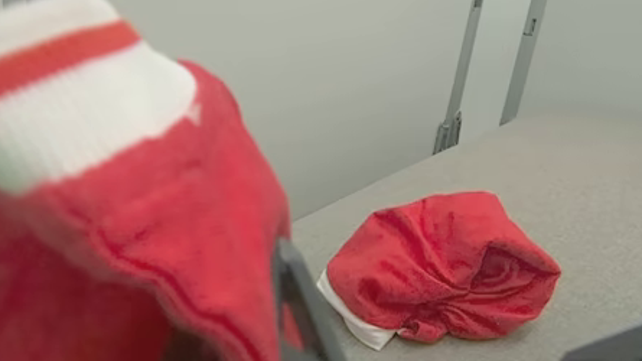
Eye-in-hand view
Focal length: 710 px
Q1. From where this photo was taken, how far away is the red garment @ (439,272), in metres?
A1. 0.520 meters.

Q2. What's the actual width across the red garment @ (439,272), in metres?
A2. 0.121 meters.

